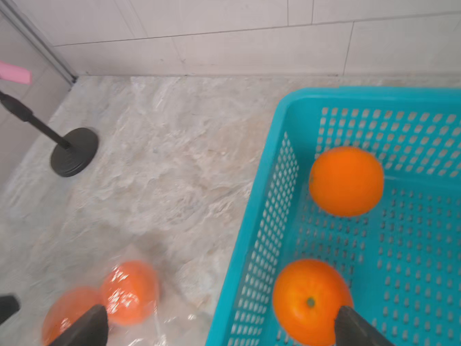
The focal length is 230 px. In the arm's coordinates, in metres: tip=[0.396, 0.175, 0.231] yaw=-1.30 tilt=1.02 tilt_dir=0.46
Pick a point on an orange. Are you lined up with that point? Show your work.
Orange: at (310, 290)
Spot straight below the gripper: (274, 324)
Offset right in the picture: about 0.044 m
Offset up in the picture: about 0.026 m
Picture right, in the arm's axes = (cos(yaw), sin(yaw)) = (cos(-1.30), sin(-1.30)) = (0.267, -0.964)
Picture up, in the arm's axes = (-sin(yaw), cos(yaw)) = (0.964, 0.267)
Move = offset right * picture right + offset up * picture up = 0.044 * (0.267, -0.964) + 0.026 * (0.964, 0.267) = (0.037, -0.035) m
New position = tip + move = (0.396, 0.175) + (0.037, -0.035) = (0.433, 0.140) m
Distance to move = sqrt(0.037^2 + (-0.035)^2) = 0.051 m
Lined up (within 0.02 m)? 0.051 >= 0.02, so no
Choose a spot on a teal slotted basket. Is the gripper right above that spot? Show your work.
Teal slotted basket: at (445, 261)
Spot straight below the gripper: (274, 324)
Offset right in the picture: about 0.192 m
Offset up in the picture: about 0.058 m
Picture right, in the arm's axes = (cos(yaw), sin(yaw)) = (cos(-1.30), sin(-1.30)) = (0.267, -0.964)
Picture up, in the arm's axes = (-sin(yaw), cos(yaw)) = (0.964, 0.267)
Move = offset right * picture right + offset up * picture up = 0.192 * (0.267, -0.964) + 0.058 * (0.964, 0.267) = (0.107, -0.170) m
New position = tip + move = (0.396, 0.175) + (0.107, -0.170) = (0.503, 0.005) m
Distance to move = sqrt(0.107^2 + (-0.170)^2) = 0.201 m
Lined up (within 0.02 m)? 0.201 >= 0.02, so no
